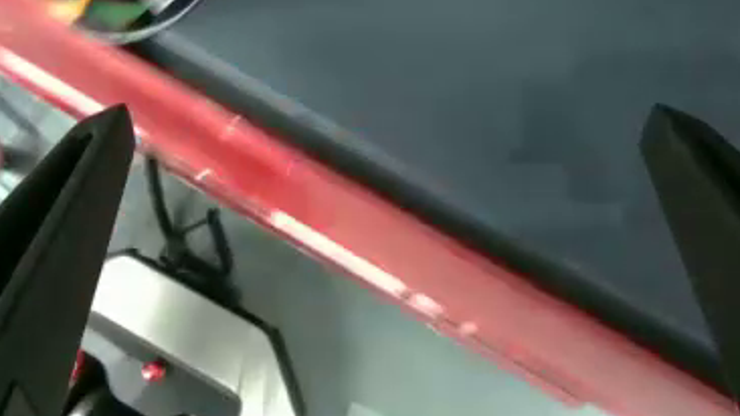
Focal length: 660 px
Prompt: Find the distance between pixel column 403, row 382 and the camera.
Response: Pixel column 403, row 382 lies at roughly 1032 mm from the camera.

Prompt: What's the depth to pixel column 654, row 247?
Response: Looking through the camera, pixel column 654, row 247 is about 199 mm away.

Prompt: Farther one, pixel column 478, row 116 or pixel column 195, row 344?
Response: Of pixel column 478, row 116 and pixel column 195, row 344, the one farther from the camera is pixel column 195, row 344.

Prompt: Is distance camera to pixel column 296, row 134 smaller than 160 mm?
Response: no

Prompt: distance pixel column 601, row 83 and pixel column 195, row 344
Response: The direct distance between pixel column 601, row 83 and pixel column 195, row 344 works out to 826 mm.

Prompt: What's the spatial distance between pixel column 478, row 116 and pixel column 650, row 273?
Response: A straight line from pixel column 478, row 116 to pixel column 650, row 273 would be 67 mm long.

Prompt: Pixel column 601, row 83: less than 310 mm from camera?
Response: yes

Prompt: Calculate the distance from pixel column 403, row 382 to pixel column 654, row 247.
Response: Between pixel column 403, row 382 and pixel column 654, row 247, the distance is 870 mm.

